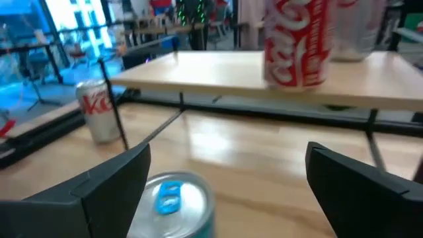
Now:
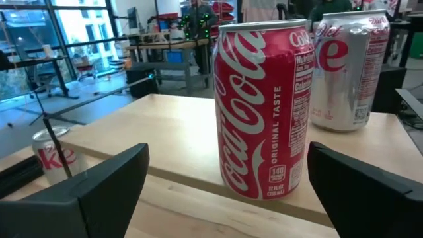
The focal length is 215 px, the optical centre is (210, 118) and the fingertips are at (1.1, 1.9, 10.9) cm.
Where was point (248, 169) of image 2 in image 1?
[293, 61]
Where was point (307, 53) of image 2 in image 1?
out of view
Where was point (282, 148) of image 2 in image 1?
[319, 41]
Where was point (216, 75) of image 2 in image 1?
out of view
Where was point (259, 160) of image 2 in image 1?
[301, 52]
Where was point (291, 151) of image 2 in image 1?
[325, 45]
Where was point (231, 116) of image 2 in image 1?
[282, 17]
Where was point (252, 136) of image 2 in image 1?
[297, 32]
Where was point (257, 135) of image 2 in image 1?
[301, 30]
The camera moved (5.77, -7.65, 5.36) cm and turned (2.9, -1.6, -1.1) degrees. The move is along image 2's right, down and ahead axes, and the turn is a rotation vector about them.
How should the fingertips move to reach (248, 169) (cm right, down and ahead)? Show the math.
In image 1: (293, 61)
Lens distortion: small
With the camera's turn undone = (293, 61) rotated by (-2.9, 1.6, 1.1) degrees = (300, 74)
Parallax in y = 74 - 169 = -95 px
Pixels from centre = 74 - 118 = -44 px
Depth = (focal length * move down - pixels from centre * move ahead) / parallax = (215 * (-7.65) - (-44) * 5.36) / (-95) = (-1644.75 - (-235.84)) / (-95) = -1408.91 / (-95) = 14.8 cm
Right of the camera = (x - centre x) * depth / focal length = (248 - 210) * 14.8 / 215 = 2.6 cm
Down from the camera = (y - centre y) * depth / focal length = (169 - 118) * 14.8 / 215 = 3.5 cm
From the fingertips = (right, down, depth) - fingertips = (2.6, 3.5, 14.8) - (1.1, 1.9, 10.9) = (1.5, 1.6, 3.9) cm
Is that point where the fingertips would close? no
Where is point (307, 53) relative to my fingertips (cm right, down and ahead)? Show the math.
In image 1: out of view, so can't triangulate
Estimated depth ≈ 12.0 cm
Right of the camera = (x - centre x) * depth / focal length = (307 - 210) * 12.0 / 215 = 5.4 cm
Down from the camera = (y - centre y) * depth / focal length = (53 - 118) * 12.0 / 215 = -3.6 cm
From the fingertips = (right, down, depth) - fingertips = (5.4, -3.6, 12.0) - (1.1, 1.9, 10.9) = (4.3, -5.5, 1.1) cm
Is that point where the fingertips would close? no
